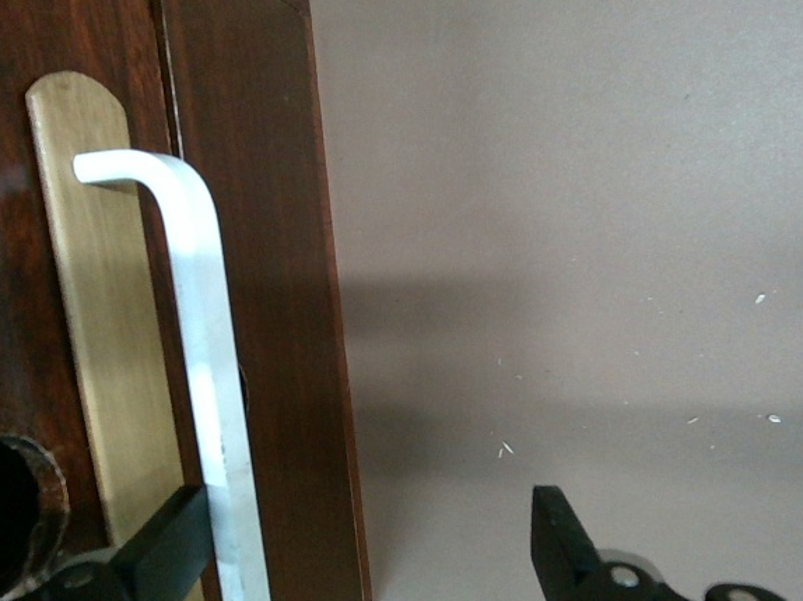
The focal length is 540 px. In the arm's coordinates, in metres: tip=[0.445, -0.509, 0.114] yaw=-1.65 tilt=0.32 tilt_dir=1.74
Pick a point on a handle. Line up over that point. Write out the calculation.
Handle: pixel (179, 190)
Where the gripper would land: (457, 392)
Offset right in the image ≈ -0.035 m
Offset up in the image ≈ 0.096 m
Image right, in the arm's axes = (cos(yaw), sin(yaw)) = (cos(-1.65), sin(-1.65)) = (-0.079, -0.997)
Image up, in the arm's axes = (-sin(yaw), cos(yaw)) = (0.997, -0.079)
Move = offset right × image right + offset up × image up = -0.035 × (-0.079, -0.997) + 0.096 × (0.997, -0.079) = (0.098, 0.027) m
New position = tip + move = (0.445, -0.509) + (0.098, 0.027) = (0.543, -0.482) m
Length of the move = √(0.098² + 0.027²) = 0.102 m
Lined up before moving (within 0.02 m)? 0.102 ≥ 0.02, so no
